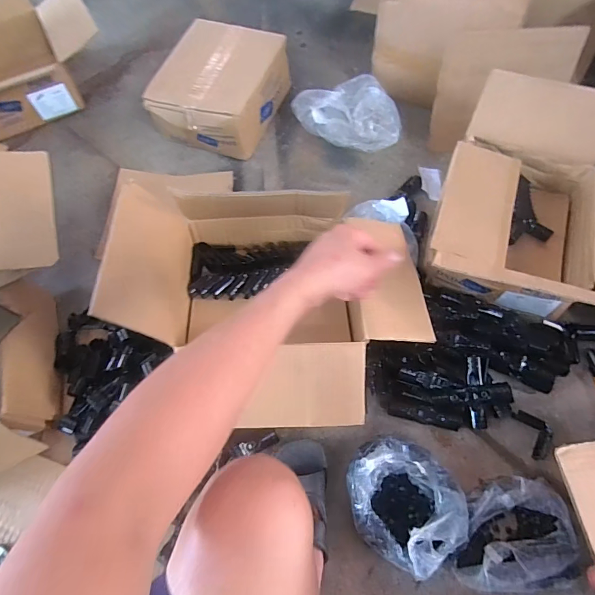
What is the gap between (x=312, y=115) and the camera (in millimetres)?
1033

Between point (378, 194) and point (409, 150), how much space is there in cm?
15.3

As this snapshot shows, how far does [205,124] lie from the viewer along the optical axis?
0.985 meters

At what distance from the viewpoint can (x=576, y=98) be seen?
768 mm

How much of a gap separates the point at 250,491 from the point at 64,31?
1.383 m

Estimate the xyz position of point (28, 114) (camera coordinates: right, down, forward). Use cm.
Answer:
(-77.5, -52.9, 113.2)

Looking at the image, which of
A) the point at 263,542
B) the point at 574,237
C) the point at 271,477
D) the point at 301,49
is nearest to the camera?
the point at 263,542

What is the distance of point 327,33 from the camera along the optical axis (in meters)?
1.307

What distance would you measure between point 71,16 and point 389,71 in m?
0.928

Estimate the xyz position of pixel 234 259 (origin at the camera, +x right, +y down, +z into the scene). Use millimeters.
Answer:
(-130, -78, 810)

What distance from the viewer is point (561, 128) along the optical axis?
81.4 centimetres

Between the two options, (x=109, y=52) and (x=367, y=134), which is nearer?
(x=367, y=134)

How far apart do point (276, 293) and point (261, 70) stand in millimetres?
855

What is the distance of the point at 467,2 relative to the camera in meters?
0.889

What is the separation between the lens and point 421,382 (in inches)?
28.83

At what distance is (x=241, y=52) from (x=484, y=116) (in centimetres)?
64.5

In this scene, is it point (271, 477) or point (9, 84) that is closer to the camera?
point (271, 477)

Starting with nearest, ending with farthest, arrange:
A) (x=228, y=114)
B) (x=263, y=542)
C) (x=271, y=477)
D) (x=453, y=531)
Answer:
(x=263, y=542), (x=271, y=477), (x=453, y=531), (x=228, y=114)

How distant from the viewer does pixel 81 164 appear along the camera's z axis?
108.2cm

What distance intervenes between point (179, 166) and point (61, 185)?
12.37 inches

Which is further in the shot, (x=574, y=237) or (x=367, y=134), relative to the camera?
(x=367, y=134)

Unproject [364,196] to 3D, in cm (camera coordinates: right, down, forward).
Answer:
(17.5, -26.2, 102.0)

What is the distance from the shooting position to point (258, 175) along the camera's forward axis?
1.029 m
